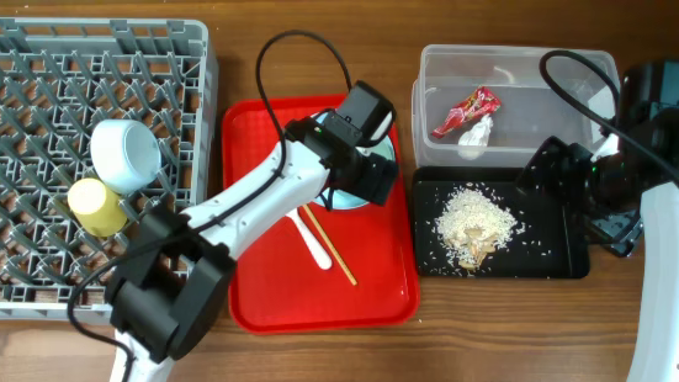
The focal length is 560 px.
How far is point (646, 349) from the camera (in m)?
0.420
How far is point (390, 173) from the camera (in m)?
0.797
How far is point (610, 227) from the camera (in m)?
0.590
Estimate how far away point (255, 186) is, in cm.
54.2
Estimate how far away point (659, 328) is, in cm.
41.1
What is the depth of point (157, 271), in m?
0.520
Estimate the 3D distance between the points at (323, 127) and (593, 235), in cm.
31.4
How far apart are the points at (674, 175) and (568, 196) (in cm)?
18.3
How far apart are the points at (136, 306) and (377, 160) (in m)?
0.410
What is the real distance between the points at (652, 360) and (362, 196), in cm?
42.7
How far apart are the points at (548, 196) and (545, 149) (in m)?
0.061
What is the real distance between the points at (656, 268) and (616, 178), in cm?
11.0
